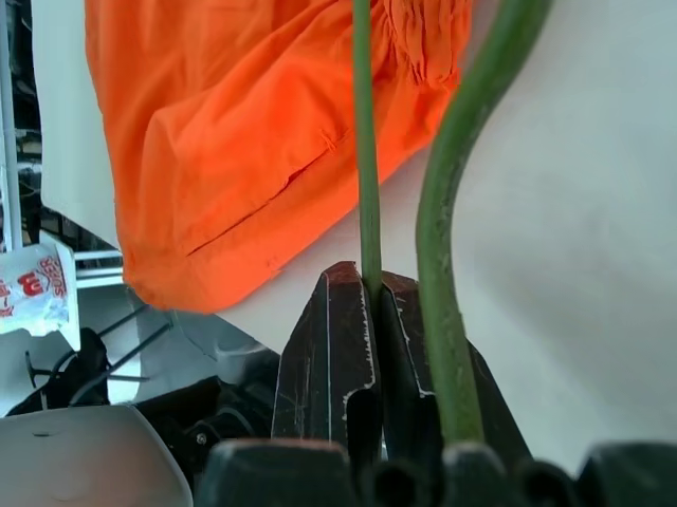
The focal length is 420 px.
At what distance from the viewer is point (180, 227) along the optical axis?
24.9cm

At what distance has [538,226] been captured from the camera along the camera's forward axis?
4.52 inches

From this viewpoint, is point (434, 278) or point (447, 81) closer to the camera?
point (434, 278)

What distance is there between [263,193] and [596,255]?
13.9 cm

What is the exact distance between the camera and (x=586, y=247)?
10.7 centimetres

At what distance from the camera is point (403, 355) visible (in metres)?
0.06

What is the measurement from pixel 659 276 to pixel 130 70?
12.46 inches

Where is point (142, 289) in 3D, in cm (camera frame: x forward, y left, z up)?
(30.5, 14.0, -2.8)

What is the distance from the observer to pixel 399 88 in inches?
5.34

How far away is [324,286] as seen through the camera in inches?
3.02

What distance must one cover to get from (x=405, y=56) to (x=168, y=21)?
0.636 ft

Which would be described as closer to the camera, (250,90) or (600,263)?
(600,263)

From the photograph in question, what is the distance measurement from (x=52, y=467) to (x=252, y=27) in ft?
0.85

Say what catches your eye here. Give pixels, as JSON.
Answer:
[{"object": "wire hanger", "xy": [365, 138]}]

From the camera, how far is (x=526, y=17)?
2.54 inches

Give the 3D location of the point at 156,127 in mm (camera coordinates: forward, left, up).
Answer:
(251, 107, 75)

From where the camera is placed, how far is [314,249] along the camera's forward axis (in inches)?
7.25

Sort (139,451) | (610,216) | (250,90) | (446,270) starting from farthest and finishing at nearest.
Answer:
(139,451), (250,90), (610,216), (446,270)
